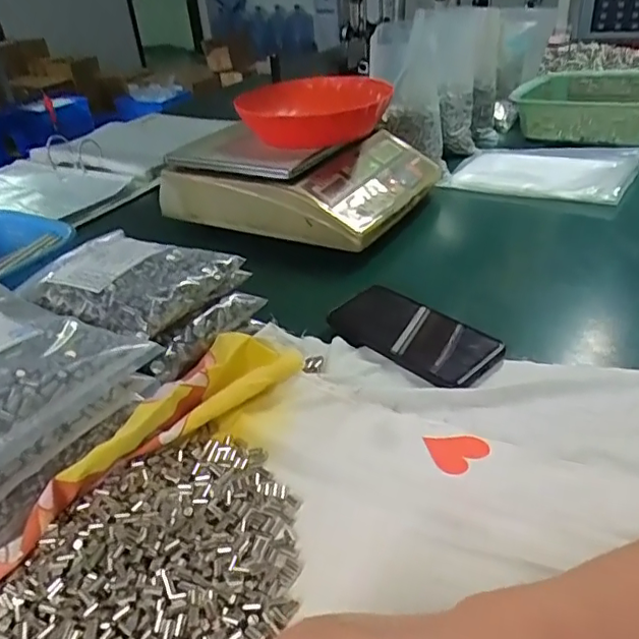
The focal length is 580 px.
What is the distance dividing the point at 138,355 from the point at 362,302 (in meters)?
0.24

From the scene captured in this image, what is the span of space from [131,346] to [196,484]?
0.11m

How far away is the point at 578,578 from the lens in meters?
0.28

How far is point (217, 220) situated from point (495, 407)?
18.47 inches

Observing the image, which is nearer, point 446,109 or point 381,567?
point 381,567

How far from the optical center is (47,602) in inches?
13.13

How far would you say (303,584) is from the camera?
35.4 centimetres

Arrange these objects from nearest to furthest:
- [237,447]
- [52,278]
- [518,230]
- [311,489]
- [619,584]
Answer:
[619,584] → [311,489] → [237,447] → [52,278] → [518,230]

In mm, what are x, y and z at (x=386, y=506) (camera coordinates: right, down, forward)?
(45, 126, 394)

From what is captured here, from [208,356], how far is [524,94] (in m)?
0.80

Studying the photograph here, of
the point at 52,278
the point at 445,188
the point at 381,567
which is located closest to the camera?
the point at 381,567

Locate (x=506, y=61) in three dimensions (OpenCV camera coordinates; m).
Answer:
(0.337, -0.465, 1.051)

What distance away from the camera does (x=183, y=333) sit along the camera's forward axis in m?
0.50

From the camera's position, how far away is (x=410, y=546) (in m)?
0.37

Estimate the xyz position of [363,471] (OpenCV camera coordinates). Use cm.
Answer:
(3.2, 10.9, 41.9)

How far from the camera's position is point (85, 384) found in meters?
0.40

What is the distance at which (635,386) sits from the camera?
0.47 m

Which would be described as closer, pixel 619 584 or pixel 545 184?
pixel 619 584

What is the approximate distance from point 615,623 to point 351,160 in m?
0.64

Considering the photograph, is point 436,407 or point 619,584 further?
point 436,407

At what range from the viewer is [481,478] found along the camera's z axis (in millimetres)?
411

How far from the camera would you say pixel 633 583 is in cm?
26.8

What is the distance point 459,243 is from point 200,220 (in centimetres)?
36.3
